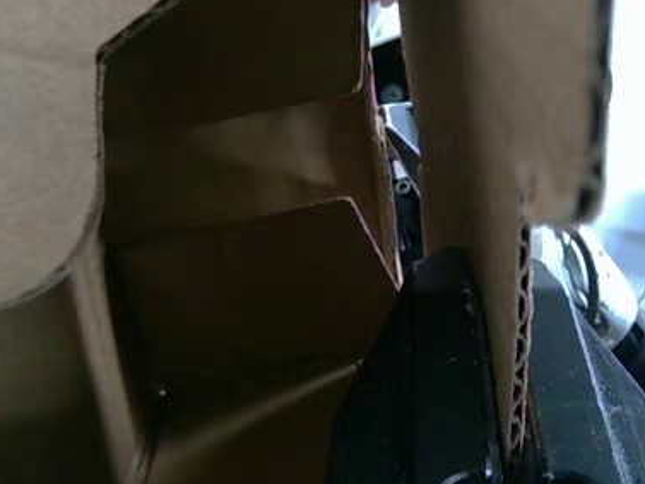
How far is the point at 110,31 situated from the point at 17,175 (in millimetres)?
13

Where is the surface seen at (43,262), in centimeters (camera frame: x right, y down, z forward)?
(-2.1, 0.1, 5.3)

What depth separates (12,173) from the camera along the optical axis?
2.17 inches

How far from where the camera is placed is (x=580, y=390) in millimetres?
64

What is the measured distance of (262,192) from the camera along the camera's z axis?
7.73 inches

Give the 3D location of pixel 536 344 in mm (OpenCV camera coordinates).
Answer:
(22, 11, 69)

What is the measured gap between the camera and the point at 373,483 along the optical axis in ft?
0.20

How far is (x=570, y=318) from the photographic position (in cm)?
7.0

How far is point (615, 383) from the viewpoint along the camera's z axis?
0.07 m

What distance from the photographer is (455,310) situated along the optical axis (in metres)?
0.07

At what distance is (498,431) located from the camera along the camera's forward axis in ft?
0.22

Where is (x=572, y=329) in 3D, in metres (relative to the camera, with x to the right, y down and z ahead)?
(0.026, 0.009, 0.069)

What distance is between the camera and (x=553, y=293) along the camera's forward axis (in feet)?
0.24
